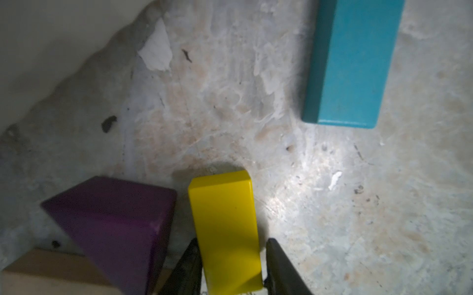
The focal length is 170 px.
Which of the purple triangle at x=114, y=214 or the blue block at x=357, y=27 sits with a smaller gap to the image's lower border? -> The purple triangle.
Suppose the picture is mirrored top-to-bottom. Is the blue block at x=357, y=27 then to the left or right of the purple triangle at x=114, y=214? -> Right.
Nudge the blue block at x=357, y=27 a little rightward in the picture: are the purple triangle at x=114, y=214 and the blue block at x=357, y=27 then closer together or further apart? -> Further apart.
